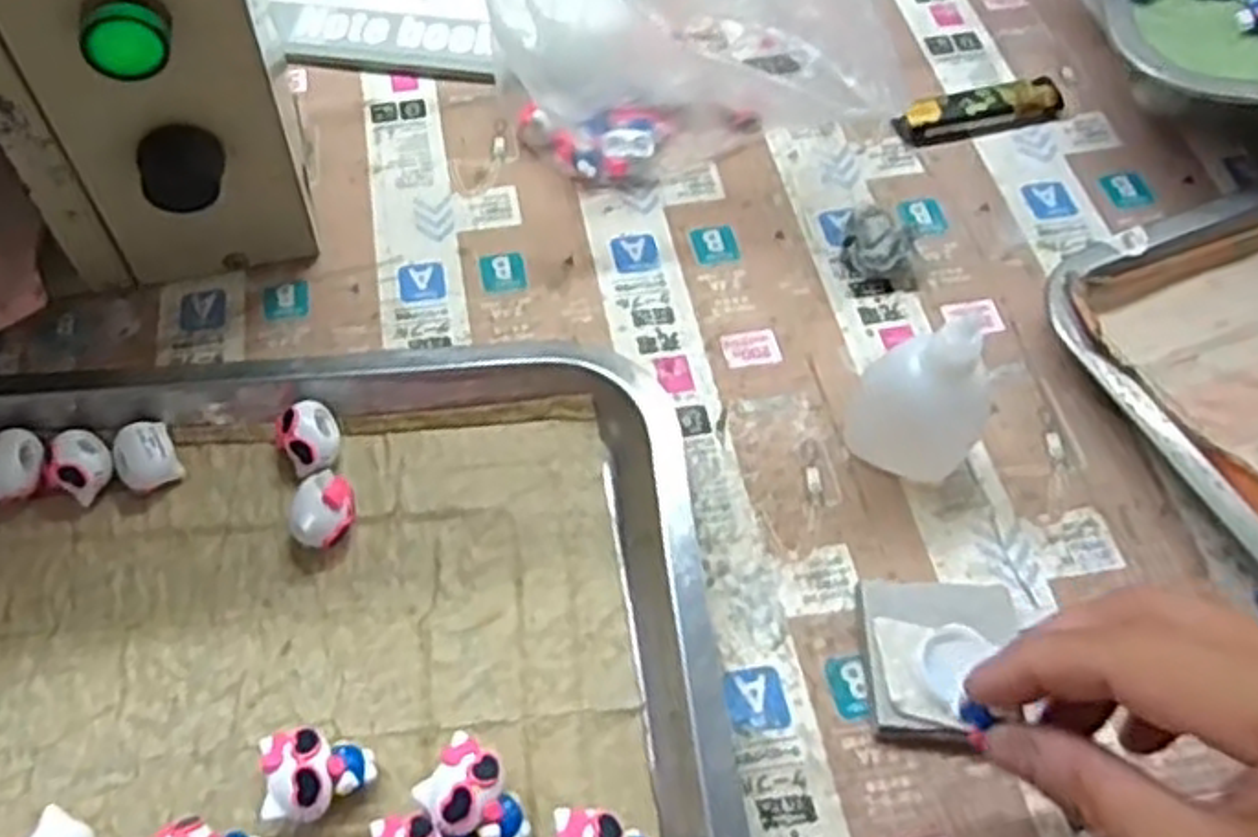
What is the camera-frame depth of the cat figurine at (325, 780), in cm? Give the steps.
Edges: (261, 772), (377, 772)
Physical span across the line of sight ≈ 3.6 cm
Span in the image = 377 − 261 = 116 px
Focal length ≈ 1030 px
Depth = focal length × physical span ÷ span in the image = 1030 × 3.6 ÷ 116 = 32.0 cm
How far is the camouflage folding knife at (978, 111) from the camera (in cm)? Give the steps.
Edges: (893, 129), (1062, 94)
Physical span across the line of sight ≈ 8.3 cm
Span in the image = √((1062 − 893)² + (129 − 94)²) = 173 px
Depth = focal length × physical span ÷ span in the image = 1030 × 8.3 ÷ 173 = 49.4 cm
